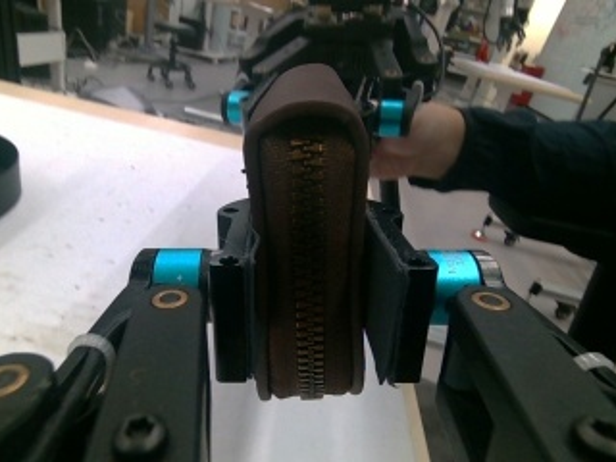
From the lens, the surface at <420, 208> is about 237.0 cm away.
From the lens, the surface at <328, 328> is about 9.7 cm away.
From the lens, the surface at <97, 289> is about 24.0 cm away.
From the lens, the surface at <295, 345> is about 9.8 cm away.
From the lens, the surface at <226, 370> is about 8.8 cm away.
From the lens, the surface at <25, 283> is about 22.8 cm away.
